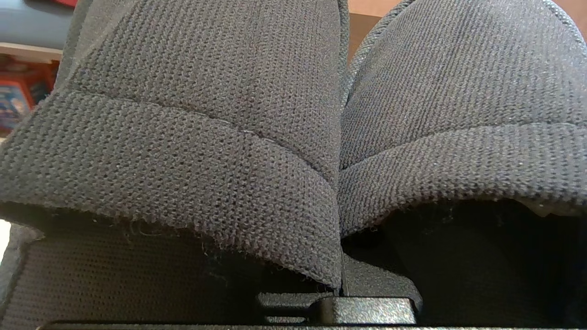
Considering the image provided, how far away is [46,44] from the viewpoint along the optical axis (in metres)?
0.72
